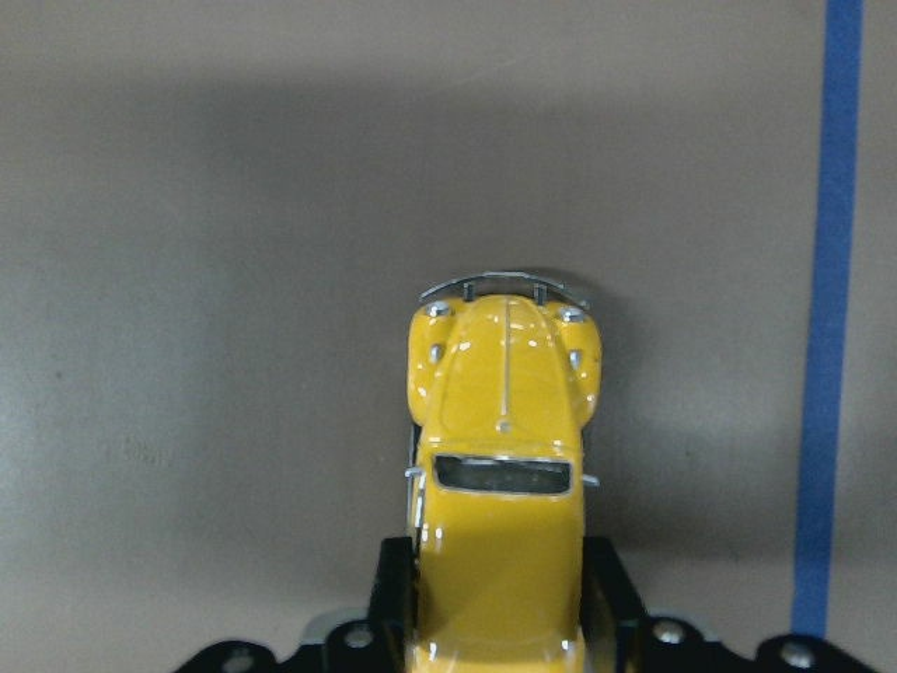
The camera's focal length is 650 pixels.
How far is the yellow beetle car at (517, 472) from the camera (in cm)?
14.9
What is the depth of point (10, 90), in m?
0.18
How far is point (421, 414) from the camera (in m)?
0.15
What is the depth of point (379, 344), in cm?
18.2
